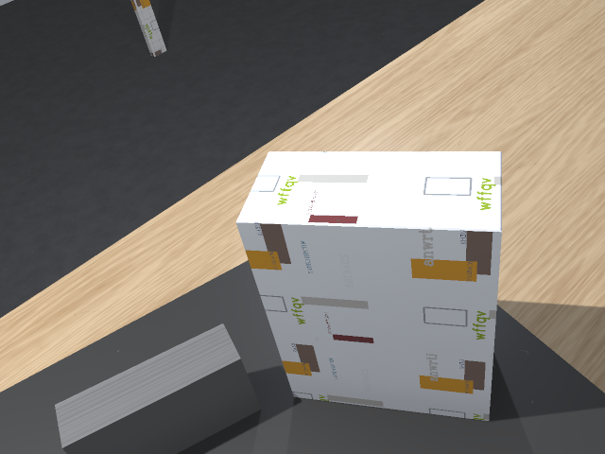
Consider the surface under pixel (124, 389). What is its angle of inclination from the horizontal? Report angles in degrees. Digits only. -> 0
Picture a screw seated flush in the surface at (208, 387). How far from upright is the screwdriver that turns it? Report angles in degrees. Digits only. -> 90
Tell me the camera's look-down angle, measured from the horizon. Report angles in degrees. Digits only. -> 41
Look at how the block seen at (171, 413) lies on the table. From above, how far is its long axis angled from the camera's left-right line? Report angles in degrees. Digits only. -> 26
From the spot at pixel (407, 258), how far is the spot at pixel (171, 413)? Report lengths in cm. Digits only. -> 20
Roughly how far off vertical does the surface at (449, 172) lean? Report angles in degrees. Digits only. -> 90
